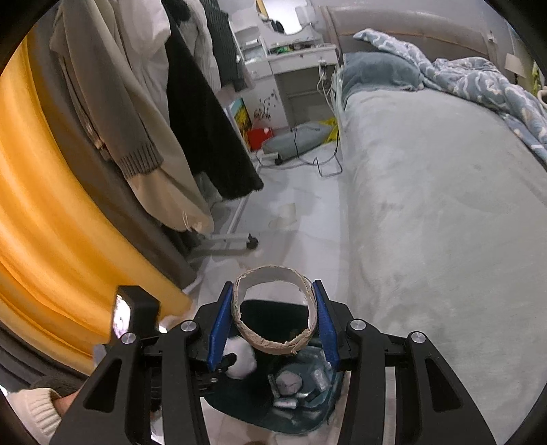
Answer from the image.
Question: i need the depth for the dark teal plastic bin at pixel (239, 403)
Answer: about 314 mm

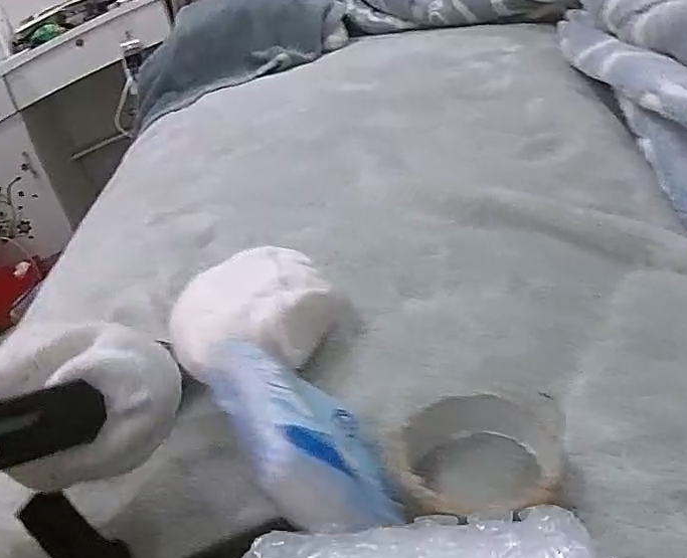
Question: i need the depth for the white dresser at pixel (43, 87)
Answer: about 1503 mm

